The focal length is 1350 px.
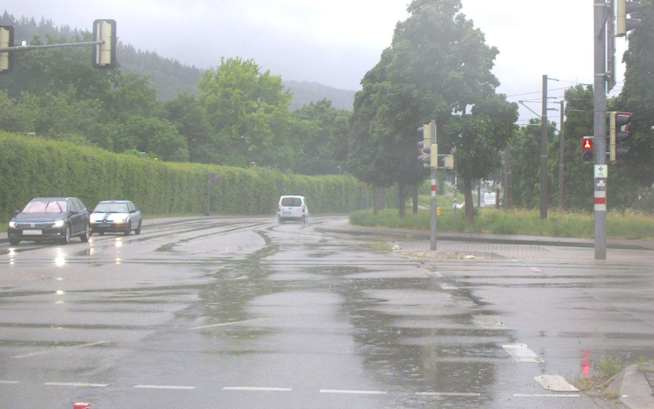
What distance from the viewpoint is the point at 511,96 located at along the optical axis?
5509 cm

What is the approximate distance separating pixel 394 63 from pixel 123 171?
22.0m

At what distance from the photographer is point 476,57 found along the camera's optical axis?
172 ft

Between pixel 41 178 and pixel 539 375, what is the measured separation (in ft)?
165

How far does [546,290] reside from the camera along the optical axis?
20.9 m

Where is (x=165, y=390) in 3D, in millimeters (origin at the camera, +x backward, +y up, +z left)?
(-10264, -1397, 1221)

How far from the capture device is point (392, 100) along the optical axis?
55304 mm

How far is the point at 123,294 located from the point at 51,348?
6865 millimetres

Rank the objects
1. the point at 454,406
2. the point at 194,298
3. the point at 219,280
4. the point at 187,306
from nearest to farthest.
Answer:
the point at 454,406 < the point at 187,306 < the point at 194,298 < the point at 219,280

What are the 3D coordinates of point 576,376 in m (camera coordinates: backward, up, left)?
(-10.97, -1.39, -2.03)

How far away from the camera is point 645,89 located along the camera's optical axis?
150 feet

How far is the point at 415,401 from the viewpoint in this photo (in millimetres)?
9662

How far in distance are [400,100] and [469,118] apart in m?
2.78

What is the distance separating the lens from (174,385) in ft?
34.3

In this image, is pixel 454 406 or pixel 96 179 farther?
pixel 96 179

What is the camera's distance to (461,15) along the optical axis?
53.0m

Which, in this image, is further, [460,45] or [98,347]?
[460,45]

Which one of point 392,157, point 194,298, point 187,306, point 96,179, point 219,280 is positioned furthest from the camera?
point 96,179

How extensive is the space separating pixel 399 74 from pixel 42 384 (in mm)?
44786

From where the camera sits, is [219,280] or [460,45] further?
[460,45]

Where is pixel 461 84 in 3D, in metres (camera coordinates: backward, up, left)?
(-52.60, 4.66, -5.22)

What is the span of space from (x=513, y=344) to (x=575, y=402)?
3.63 m

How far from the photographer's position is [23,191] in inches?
2213
